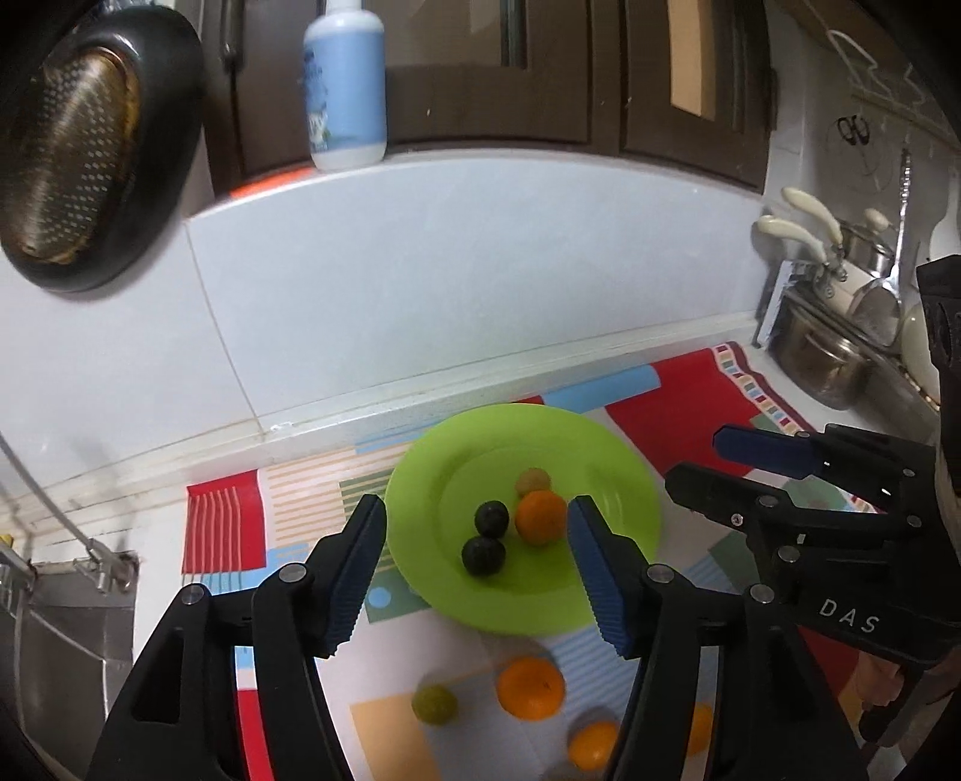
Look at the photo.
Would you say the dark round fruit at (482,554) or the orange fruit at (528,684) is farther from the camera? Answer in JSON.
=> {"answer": "dark round fruit"}
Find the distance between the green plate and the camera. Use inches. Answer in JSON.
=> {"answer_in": 12.5}
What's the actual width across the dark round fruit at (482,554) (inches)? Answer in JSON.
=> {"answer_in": 1.2}
